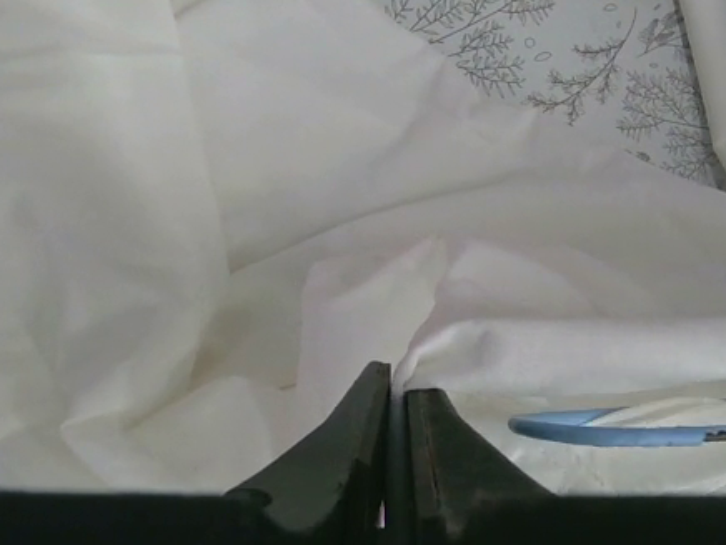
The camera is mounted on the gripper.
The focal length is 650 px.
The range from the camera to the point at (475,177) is 37 centimetres.
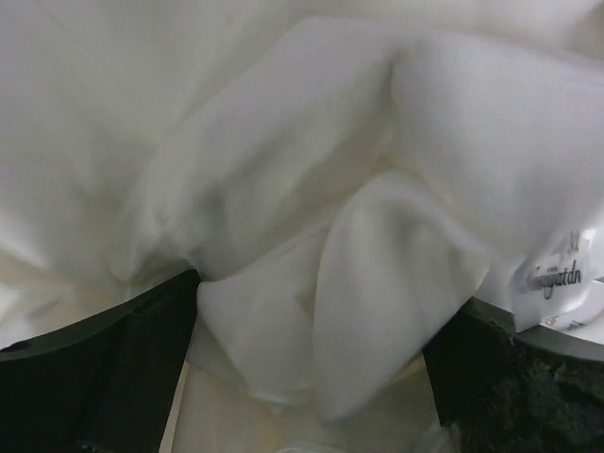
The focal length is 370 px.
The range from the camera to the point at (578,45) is 13 centimetres.
